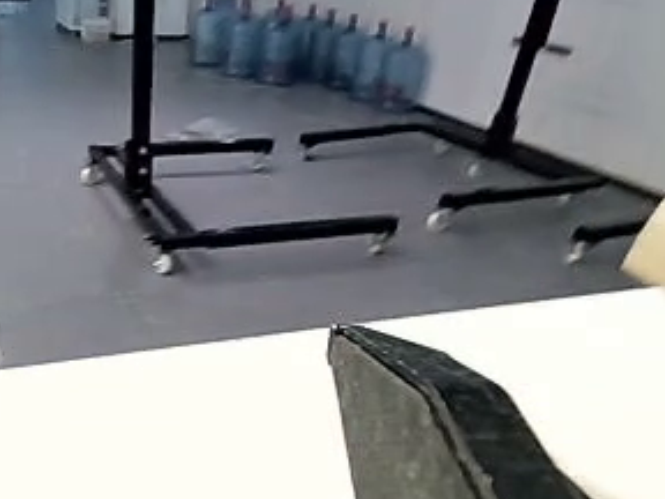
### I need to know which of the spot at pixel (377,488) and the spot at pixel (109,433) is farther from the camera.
spot at pixel (109,433)

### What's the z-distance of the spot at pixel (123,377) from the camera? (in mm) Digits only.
438

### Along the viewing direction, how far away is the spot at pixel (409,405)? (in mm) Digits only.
78

